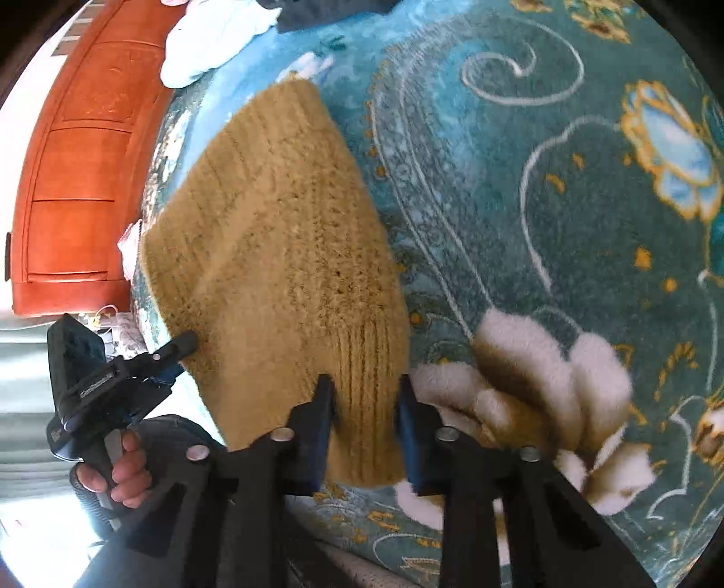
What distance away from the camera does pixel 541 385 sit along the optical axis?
0.099 meters

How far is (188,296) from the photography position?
0.643 ft

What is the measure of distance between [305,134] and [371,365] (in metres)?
0.135

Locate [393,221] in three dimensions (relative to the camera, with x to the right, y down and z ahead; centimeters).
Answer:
(1.8, -4.8, 14.7)

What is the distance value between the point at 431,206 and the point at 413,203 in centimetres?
1.1

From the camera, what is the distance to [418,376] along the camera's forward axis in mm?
142

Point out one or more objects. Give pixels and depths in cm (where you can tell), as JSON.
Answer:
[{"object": "blanket", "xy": [565, 203], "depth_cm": 9.1}, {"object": "orange wooden headboard", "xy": [76, 180]}, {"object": "sweater", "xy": [281, 253], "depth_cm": 14.5}]

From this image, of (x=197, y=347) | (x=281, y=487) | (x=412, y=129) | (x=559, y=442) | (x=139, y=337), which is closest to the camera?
(x=281, y=487)

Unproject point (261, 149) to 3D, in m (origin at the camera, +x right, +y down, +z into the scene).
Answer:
(-0.065, -0.105, 0.152)

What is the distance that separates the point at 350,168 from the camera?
0.136 meters

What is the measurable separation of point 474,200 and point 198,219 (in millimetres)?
193

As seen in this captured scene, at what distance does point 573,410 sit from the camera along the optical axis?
89 mm

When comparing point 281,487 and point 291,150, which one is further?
point 291,150

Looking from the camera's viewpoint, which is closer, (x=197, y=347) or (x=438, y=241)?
(x=438, y=241)

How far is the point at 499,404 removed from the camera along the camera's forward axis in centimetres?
10.9

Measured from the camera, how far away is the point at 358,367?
12.2 cm

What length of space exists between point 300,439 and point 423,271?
0.321ft

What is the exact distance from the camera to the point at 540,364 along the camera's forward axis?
0.326ft
